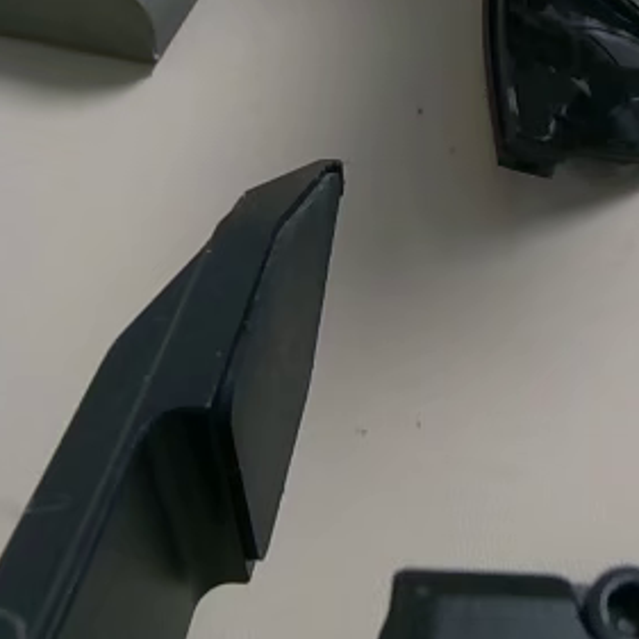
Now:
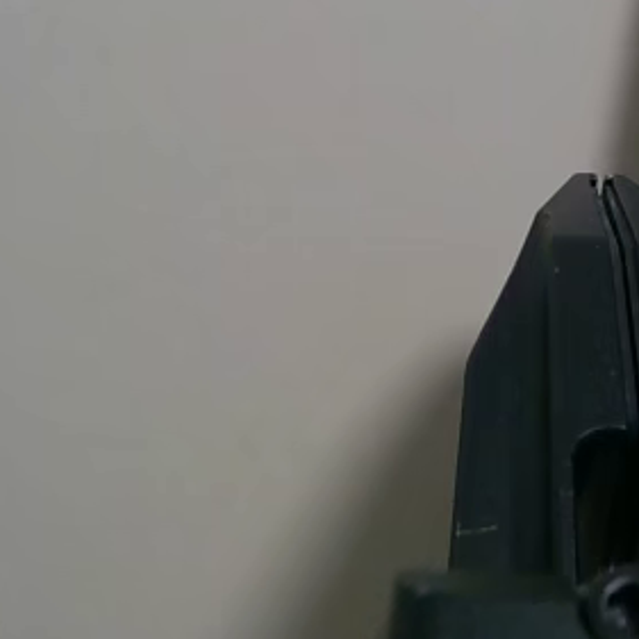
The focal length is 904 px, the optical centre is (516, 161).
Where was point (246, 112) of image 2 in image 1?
out of view
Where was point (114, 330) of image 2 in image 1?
out of view
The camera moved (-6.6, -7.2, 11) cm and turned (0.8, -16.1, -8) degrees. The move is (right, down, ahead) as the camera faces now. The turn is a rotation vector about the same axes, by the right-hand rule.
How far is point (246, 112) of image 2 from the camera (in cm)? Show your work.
Match in image 1: out of view, so can't triangulate
Depth by eye ~ 17.4 cm
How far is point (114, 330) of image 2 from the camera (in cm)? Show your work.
Match in image 1: out of view, so can't triangulate
Depth by eye ~ 14.5 cm
